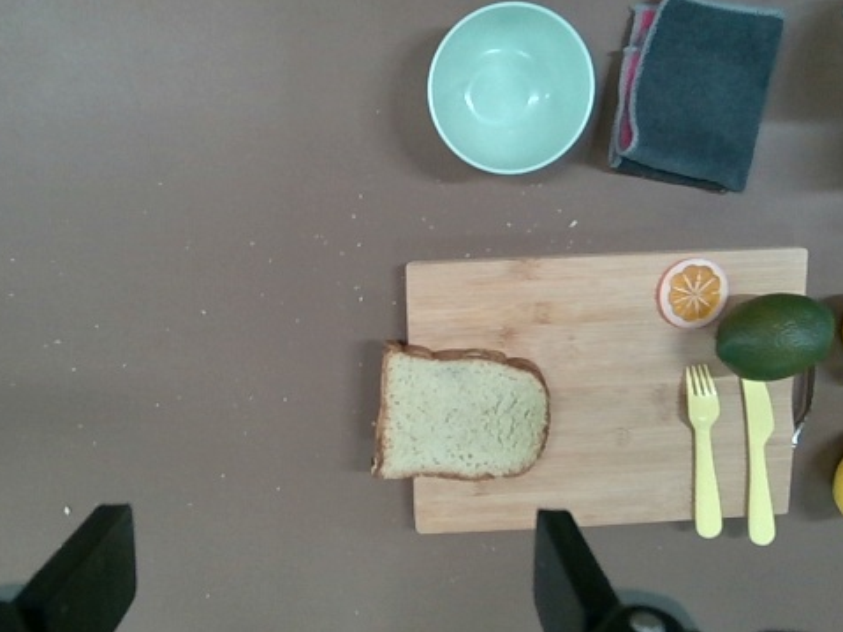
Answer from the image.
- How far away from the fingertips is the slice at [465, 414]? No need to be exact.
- 40 centimetres.
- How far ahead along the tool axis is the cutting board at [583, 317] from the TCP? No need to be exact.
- 40 centimetres.
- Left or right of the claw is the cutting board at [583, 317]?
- Right.
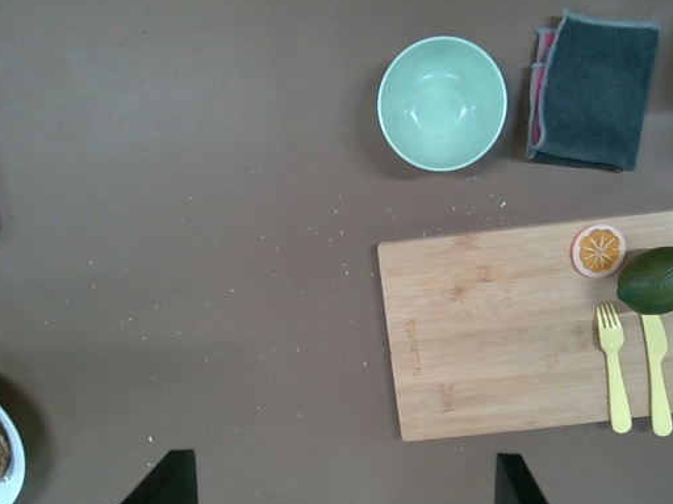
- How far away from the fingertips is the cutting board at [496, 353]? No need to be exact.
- 43 centimetres.
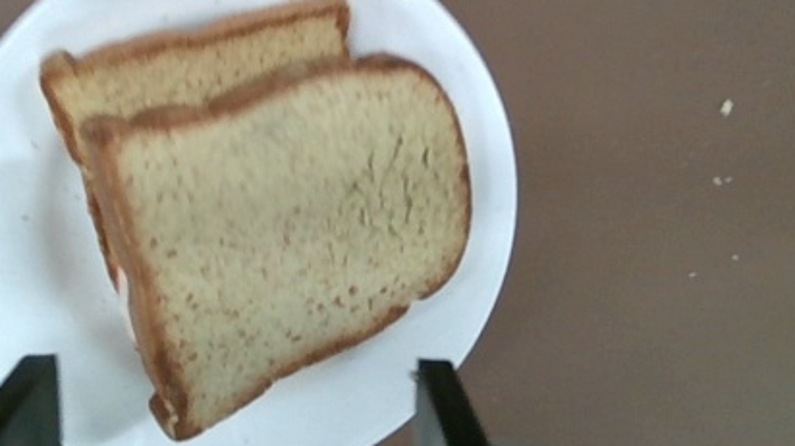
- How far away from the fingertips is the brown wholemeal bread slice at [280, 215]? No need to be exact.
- 10 centimetres.
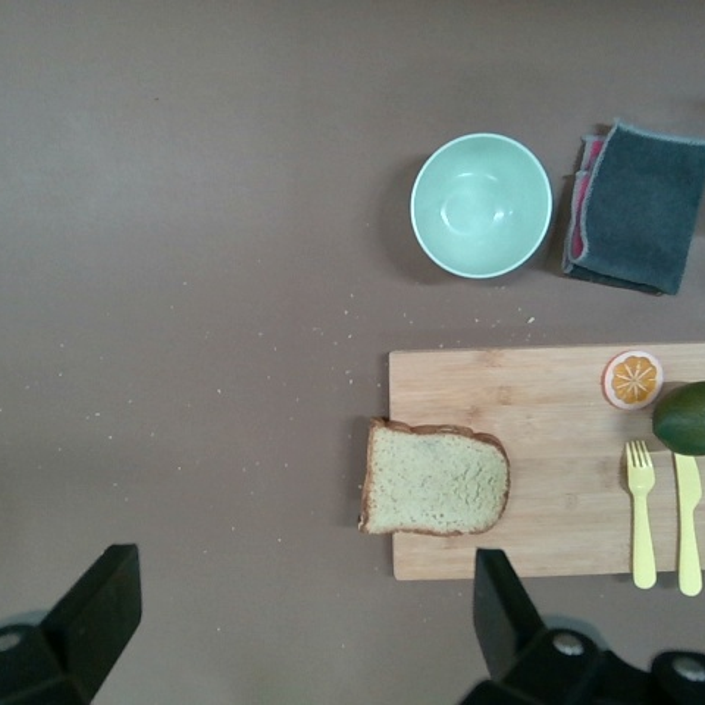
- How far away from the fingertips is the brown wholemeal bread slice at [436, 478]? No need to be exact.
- 40 centimetres.
